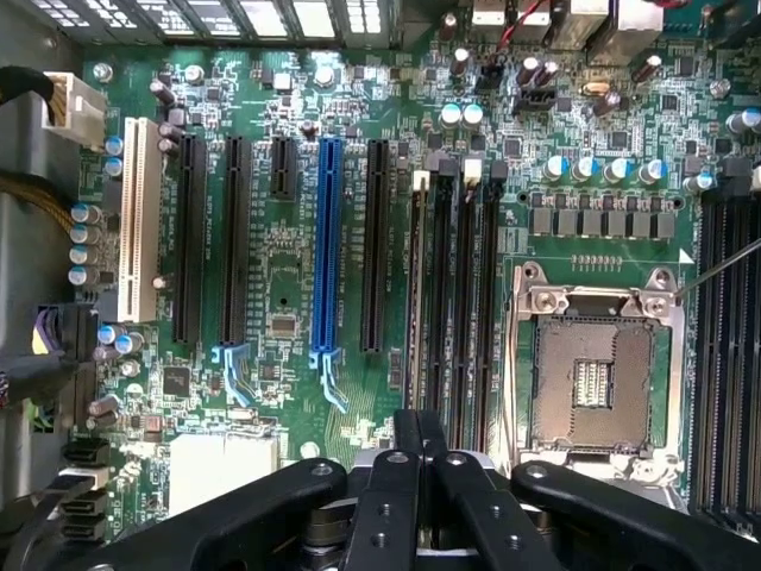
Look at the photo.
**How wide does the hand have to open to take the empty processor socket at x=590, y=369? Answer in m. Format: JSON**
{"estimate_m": 0.049}

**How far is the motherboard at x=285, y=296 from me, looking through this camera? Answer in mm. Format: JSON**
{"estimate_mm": 207}

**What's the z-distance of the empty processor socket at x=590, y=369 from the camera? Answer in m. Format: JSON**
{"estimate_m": 0.200}

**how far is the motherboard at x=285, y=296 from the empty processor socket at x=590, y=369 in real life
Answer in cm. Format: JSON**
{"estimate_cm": 13.6}

